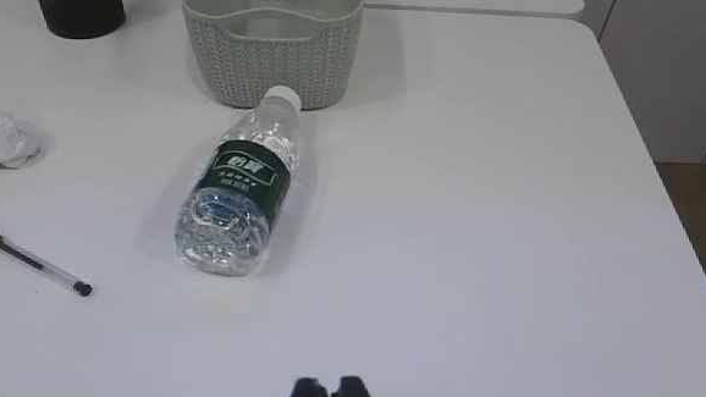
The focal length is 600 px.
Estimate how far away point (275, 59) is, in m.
0.500
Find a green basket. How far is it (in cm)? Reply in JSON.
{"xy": [275, 55], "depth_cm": 49.8}
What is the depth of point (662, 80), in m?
1.366
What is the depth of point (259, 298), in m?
0.414
